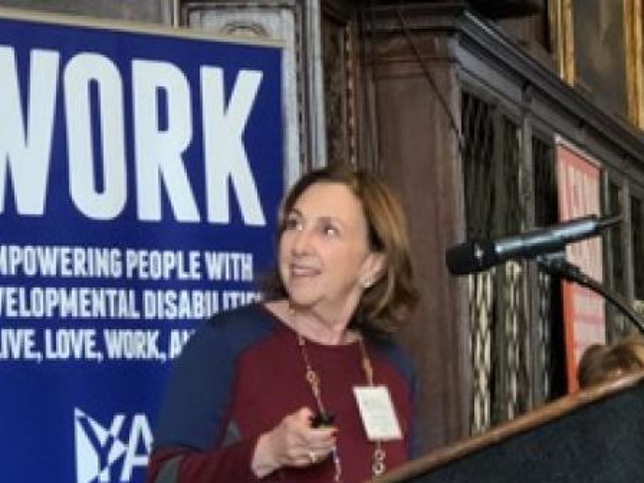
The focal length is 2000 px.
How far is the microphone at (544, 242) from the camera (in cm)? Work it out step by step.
Edges: (445, 259), (621, 221)
Actual size parallel to the image plane ≈ 22.7 cm
Size in the image = √((621 − 445)² + (259 − 221)²) = 180 px
Distance from the camera = focal length × actual size / size in the image = 2000 × 22.7 / 180 = 252.2 cm
